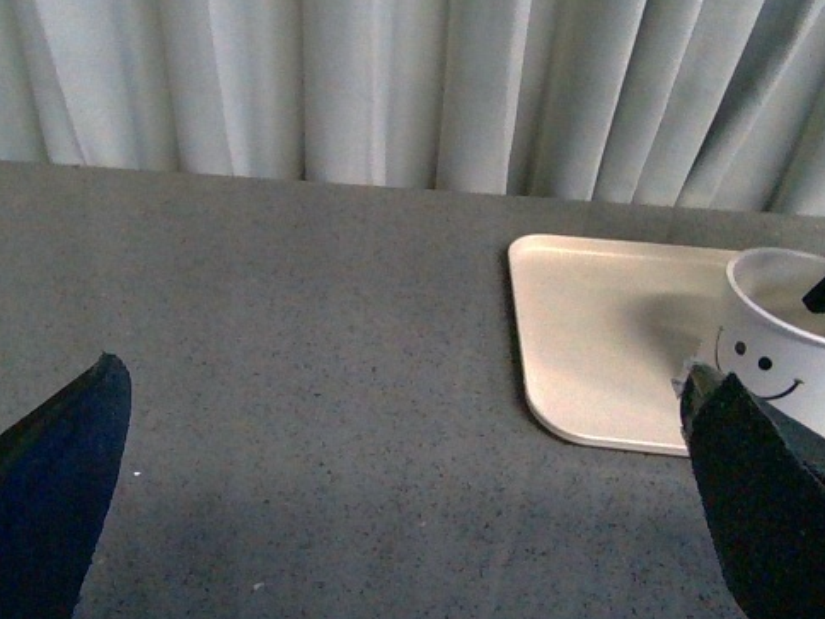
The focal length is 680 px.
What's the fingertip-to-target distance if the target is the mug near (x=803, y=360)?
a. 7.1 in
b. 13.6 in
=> b
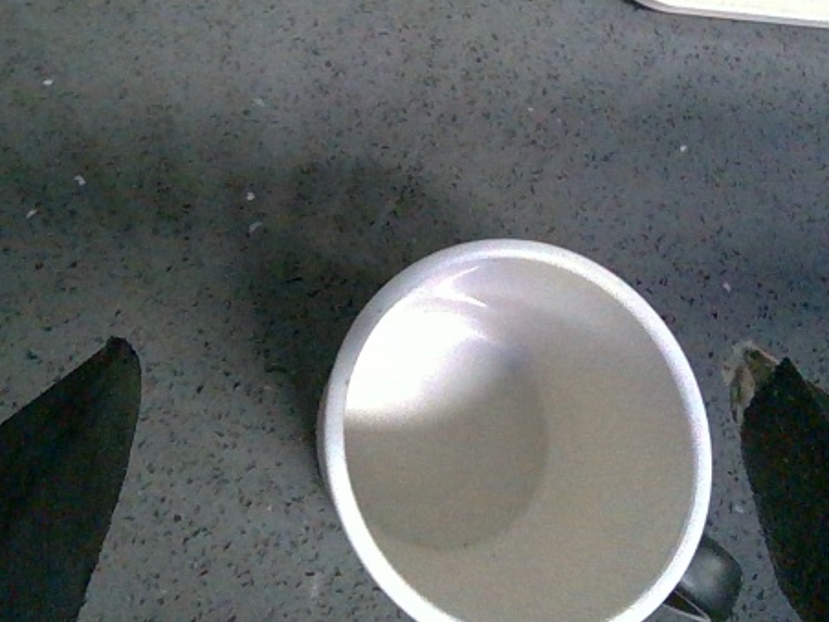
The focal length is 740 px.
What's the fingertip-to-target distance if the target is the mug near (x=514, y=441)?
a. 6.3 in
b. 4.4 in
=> a
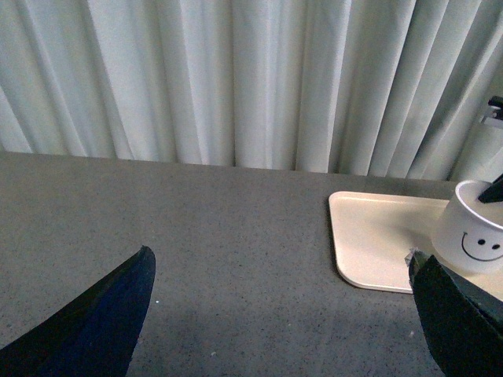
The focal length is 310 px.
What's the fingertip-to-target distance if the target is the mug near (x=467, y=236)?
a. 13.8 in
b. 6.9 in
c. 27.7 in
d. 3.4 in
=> a
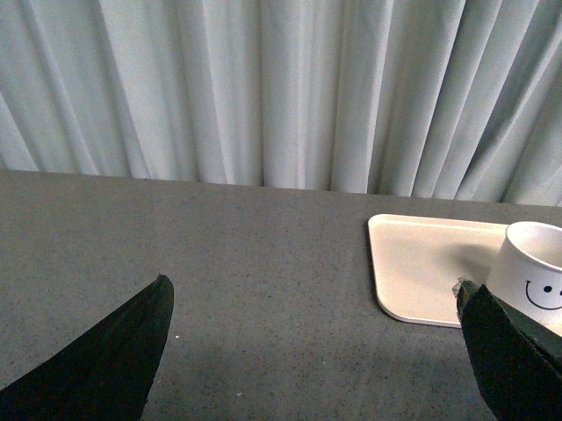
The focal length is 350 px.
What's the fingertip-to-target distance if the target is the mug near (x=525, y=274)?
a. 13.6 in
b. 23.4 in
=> a
